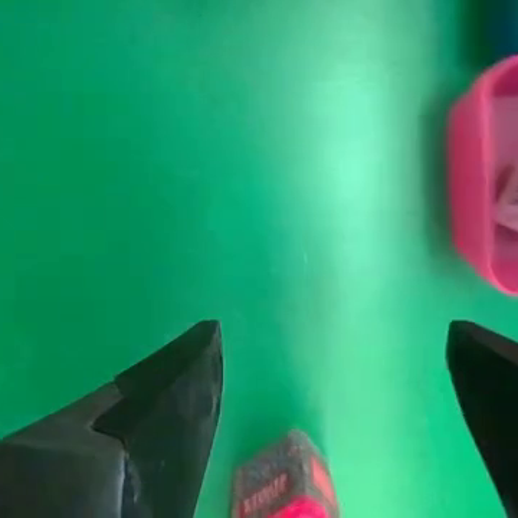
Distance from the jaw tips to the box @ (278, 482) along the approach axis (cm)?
14 cm
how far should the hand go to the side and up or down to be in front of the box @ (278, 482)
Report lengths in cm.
2 cm left, 19 cm down
